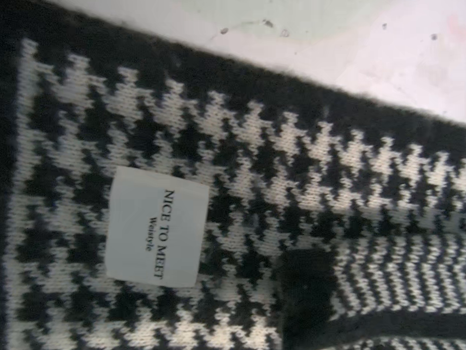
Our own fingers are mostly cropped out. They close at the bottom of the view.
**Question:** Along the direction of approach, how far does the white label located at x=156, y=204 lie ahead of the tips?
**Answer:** Estimated 4 centimetres.

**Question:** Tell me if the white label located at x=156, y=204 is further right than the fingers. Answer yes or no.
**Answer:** no

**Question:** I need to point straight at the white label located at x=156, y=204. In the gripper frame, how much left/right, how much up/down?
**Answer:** It's 5 centimetres to the left and 4 centimetres up in the gripper's frame.

